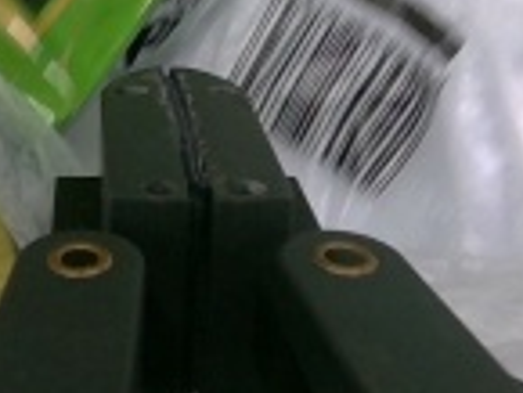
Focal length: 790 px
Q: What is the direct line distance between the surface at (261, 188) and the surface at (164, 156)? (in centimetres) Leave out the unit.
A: 1.2
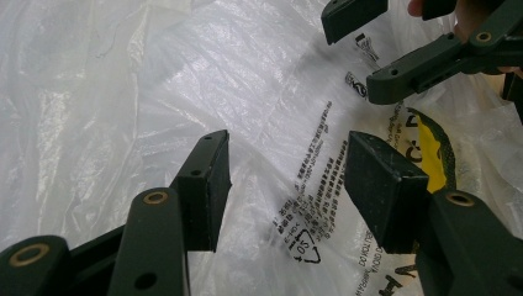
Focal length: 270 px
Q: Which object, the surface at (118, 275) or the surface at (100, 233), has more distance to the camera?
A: surface at (100, 233)
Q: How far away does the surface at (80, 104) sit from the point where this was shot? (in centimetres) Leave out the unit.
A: 11.0
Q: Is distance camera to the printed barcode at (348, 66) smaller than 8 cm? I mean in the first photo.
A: no
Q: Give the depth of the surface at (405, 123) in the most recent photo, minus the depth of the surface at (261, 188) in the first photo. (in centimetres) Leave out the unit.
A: 11.1
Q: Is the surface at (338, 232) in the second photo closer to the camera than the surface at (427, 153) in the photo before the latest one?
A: no
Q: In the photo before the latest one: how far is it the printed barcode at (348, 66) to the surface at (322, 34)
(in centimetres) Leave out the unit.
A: 0.7
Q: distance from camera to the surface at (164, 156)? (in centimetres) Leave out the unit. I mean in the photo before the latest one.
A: 8.4
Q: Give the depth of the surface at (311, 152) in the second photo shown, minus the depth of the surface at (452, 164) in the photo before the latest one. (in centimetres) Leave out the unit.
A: 4.1
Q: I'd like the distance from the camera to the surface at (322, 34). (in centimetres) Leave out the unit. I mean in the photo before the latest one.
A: 12.1
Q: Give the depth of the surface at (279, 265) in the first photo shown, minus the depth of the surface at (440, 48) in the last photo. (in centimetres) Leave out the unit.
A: -5.3
